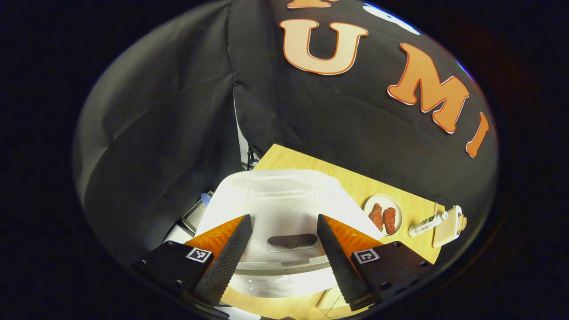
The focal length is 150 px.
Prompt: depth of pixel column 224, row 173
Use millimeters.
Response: 1001 mm

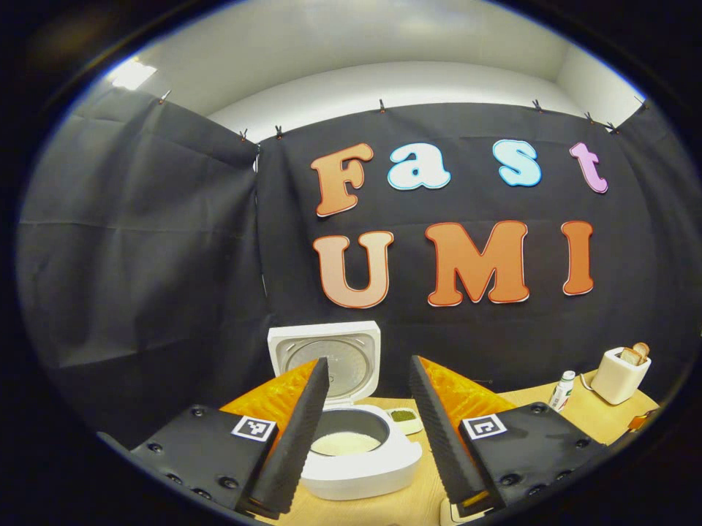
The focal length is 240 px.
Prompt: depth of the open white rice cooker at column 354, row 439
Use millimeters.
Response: 434 mm

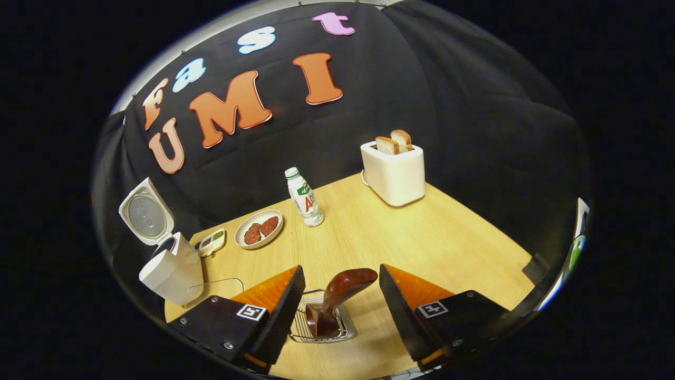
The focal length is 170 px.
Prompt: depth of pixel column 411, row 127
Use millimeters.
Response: 746 mm

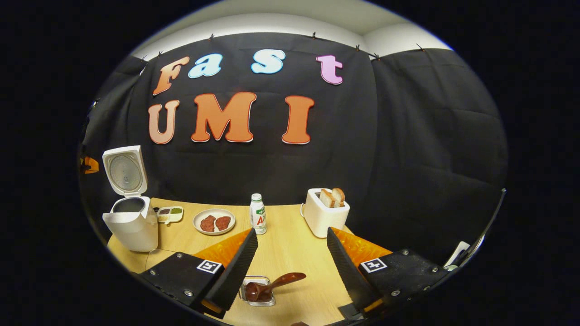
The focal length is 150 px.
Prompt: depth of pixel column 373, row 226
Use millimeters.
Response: 801 mm

